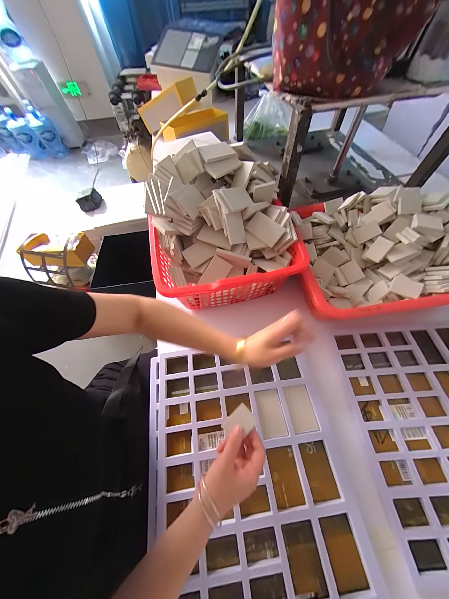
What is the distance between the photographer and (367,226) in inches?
19.32

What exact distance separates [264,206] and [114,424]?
585 millimetres

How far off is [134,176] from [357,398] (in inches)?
97.01

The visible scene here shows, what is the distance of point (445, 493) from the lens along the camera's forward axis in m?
0.35

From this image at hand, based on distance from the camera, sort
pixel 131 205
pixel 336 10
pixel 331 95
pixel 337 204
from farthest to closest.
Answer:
1. pixel 131 205
2. pixel 337 204
3. pixel 331 95
4. pixel 336 10

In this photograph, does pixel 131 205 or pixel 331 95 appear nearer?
pixel 331 95

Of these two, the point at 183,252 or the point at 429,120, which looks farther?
the point at 429,120

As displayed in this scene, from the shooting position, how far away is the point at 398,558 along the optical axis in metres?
0.32

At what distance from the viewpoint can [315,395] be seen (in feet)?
1.43

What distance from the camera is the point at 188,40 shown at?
1102mm

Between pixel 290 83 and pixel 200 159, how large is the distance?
0.785 ft

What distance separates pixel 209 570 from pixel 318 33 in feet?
3.04

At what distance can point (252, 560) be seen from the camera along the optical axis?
317 millimetres

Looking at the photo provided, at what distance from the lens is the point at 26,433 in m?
0.30

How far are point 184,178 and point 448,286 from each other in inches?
25.57

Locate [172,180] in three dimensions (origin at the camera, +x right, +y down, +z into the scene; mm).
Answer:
(-129, -296, 482)

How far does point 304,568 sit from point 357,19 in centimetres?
90.6

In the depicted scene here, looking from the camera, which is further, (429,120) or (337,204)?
(429,120)

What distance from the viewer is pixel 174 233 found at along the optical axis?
0.49 m

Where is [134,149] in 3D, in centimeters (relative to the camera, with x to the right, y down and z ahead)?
(-80.1, -133.0, 172.9)

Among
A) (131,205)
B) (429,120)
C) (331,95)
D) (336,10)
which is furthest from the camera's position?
(131,205)

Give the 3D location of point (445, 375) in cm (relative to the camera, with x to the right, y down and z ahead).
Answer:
(51.9, 17.8, 45.7)

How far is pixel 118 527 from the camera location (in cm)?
30.7
